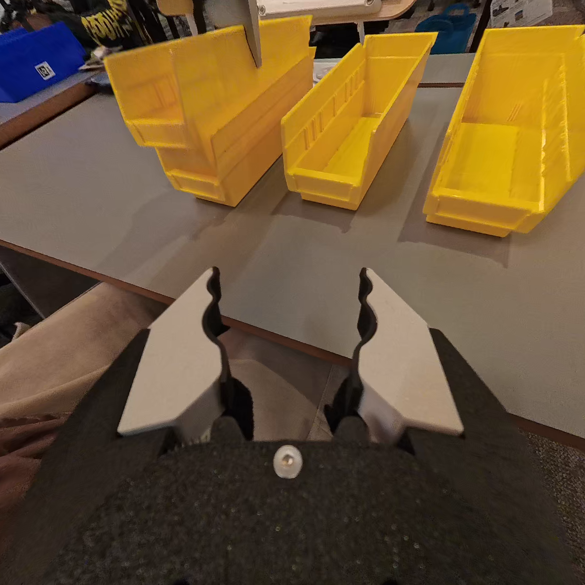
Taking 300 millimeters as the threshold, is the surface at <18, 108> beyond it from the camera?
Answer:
yes
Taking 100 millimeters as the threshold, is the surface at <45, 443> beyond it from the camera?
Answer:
yes
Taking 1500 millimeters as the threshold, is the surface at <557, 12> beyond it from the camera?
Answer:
yes
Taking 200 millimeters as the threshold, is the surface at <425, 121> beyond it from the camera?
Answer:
yes
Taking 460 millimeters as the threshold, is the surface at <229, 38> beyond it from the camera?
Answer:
no
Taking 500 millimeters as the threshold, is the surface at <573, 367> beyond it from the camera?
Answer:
no
